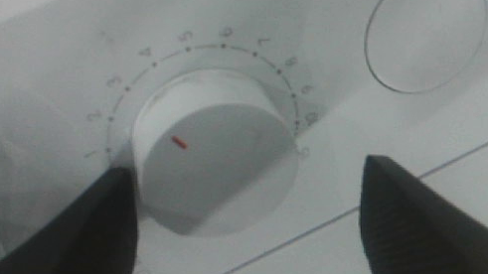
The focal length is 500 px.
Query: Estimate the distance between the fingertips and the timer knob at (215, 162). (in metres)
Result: 0.018 m
